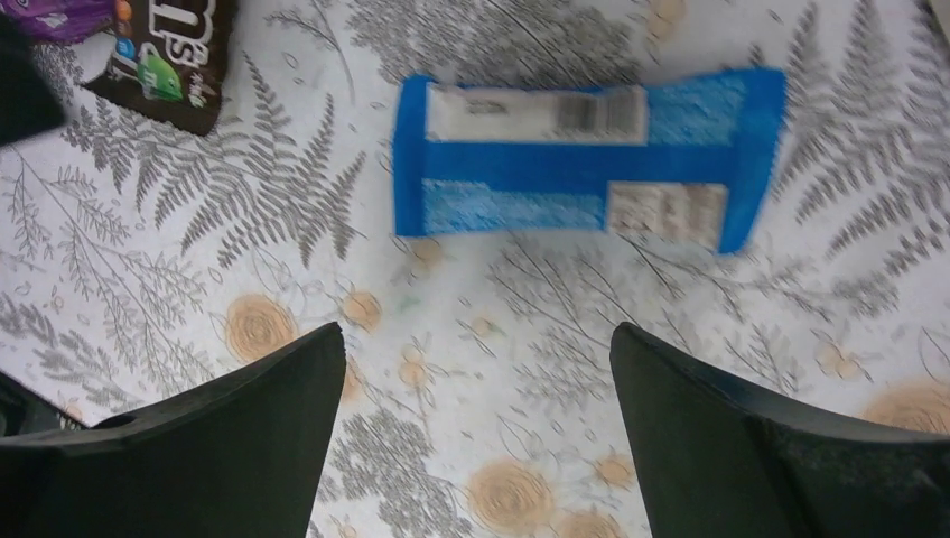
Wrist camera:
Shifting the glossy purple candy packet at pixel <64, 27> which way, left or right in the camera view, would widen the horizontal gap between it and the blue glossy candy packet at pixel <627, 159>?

Left

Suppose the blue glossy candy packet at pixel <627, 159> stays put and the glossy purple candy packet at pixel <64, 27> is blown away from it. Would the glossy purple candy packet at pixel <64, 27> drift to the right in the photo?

No

